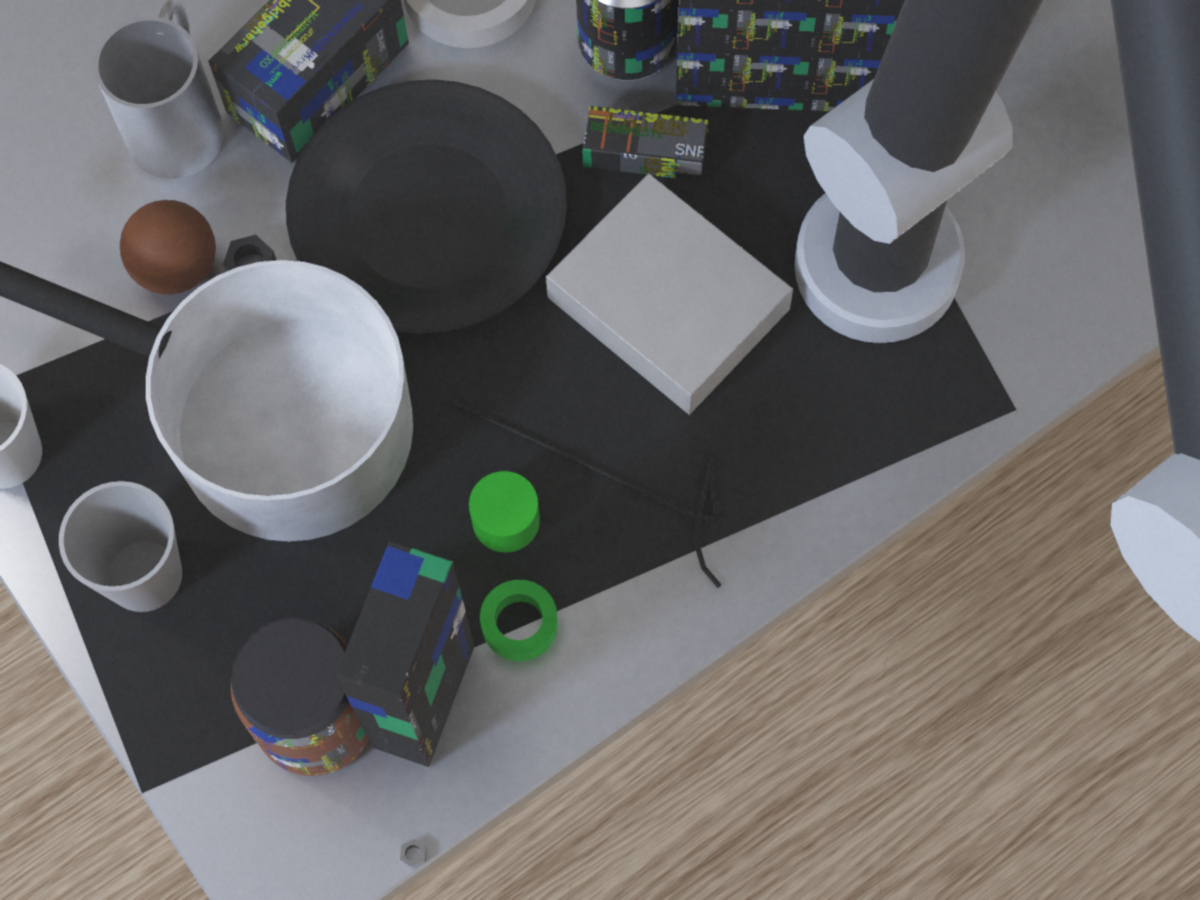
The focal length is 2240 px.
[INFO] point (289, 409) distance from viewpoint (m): 1.56
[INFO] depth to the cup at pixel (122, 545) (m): 1.52
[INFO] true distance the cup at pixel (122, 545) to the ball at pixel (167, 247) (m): 0.21
